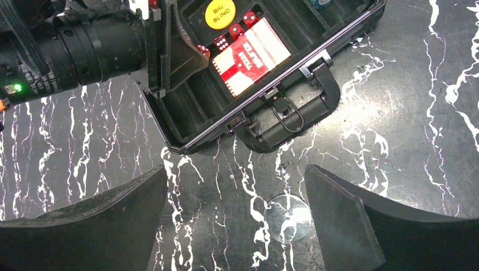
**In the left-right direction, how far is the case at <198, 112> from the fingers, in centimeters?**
left by 5.7 centimeters

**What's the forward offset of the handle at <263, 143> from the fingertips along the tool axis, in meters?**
0.121 meters

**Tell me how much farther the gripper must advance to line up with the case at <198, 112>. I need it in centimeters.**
18.4 centimeters

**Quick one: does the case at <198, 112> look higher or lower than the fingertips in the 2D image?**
higher

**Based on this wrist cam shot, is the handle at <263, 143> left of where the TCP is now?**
no

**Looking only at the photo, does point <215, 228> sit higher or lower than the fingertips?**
lower

